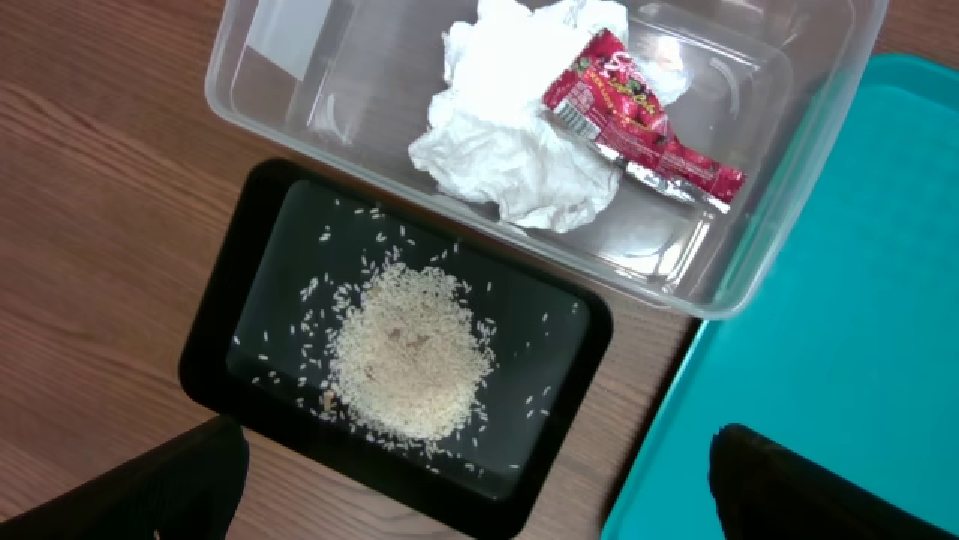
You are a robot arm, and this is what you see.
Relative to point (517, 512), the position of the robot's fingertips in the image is higher.
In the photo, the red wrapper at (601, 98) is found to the right of the gripper.
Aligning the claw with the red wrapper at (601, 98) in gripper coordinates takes 77 mm to the right and 35 mm up.
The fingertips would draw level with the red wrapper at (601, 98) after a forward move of 260 mm.
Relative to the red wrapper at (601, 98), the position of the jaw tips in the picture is lower.
